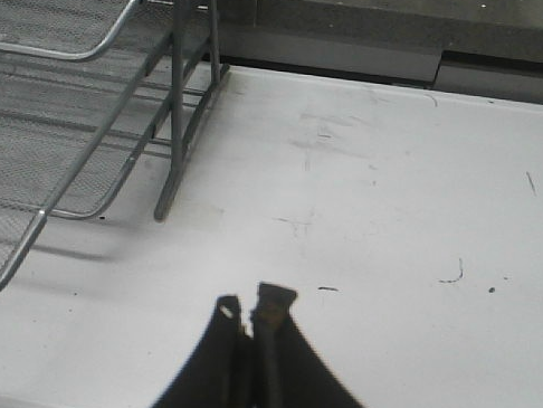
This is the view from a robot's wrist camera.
Q1. How far away from the viewer does the point at column 130, row 389 sit in centimetres? Round it. Say it as you would aloud.
A1. thirty-five centimetres

Q2. How far into the scene is the point at column 330, row 34, counting from the camera in centimetres? Round it. Say it as you would aloud.
A2. sixty-four centimetres

Q3. Measured from the camera, is the point at column 279, row 332 farther than the point at column 215, row 255? Reply YES or NO.
A3. NO

Q4. depth of the point at column 440, row 220
In centimetres, please. Round it. Say it as you would aloud.
A4. fifty centimetres

Q5. I'm wondering how far the point at column 130, row 389 is from the point at column 56, row 124. In centimetres, please. Round it. Say it as you would aloud.
A5. thirty centimetres

